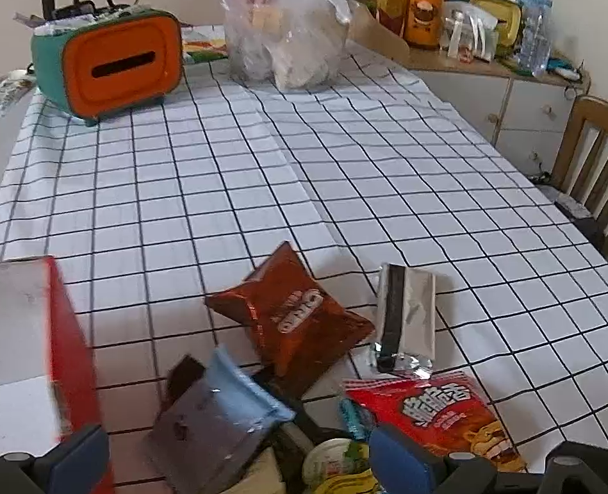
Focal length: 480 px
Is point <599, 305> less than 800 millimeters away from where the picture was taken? yes
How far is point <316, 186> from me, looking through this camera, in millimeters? 528 millimeters.
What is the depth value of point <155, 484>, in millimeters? Approximately 255 millimeters.
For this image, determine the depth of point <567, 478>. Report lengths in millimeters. 76 millimeters or so.
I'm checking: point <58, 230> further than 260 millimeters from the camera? yes
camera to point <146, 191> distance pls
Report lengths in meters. Estimated at 0.496 meters.
